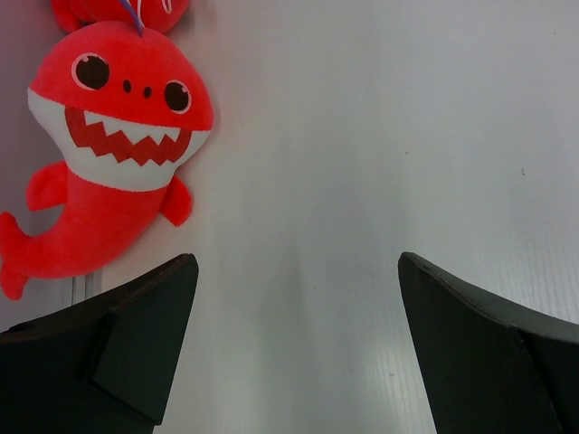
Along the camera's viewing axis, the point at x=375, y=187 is 27.7 cm out.
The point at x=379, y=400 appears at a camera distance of 24.6 cm.
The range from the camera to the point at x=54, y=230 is 26.2 cm.
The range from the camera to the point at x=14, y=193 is 30.8 cm.
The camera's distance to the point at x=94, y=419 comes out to 7.9 cm.
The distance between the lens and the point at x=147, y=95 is 23.9 cm.
